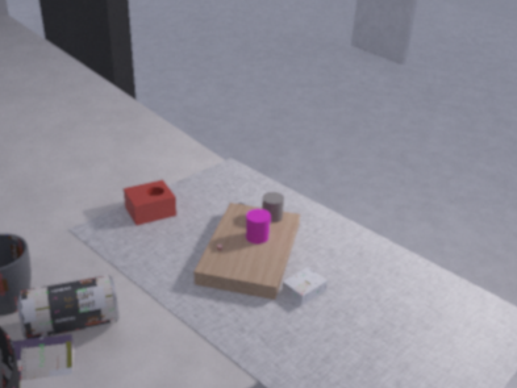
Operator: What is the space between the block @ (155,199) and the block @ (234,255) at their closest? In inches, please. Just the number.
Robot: 3.4
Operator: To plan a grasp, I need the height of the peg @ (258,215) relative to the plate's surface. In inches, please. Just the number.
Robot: 1.7
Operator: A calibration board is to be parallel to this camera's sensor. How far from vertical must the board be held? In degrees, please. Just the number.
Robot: 32
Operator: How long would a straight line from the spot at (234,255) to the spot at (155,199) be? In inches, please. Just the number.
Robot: 7.5
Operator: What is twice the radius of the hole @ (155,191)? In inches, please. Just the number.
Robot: 1.2
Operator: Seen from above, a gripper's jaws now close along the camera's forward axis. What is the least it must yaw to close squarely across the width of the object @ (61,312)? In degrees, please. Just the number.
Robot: 19
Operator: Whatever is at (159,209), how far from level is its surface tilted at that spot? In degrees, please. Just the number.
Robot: 90
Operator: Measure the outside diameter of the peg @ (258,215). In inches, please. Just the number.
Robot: 1.5
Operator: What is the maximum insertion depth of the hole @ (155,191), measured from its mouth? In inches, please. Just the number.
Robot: 0.6
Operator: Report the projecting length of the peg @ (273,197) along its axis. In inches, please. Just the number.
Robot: 1.5
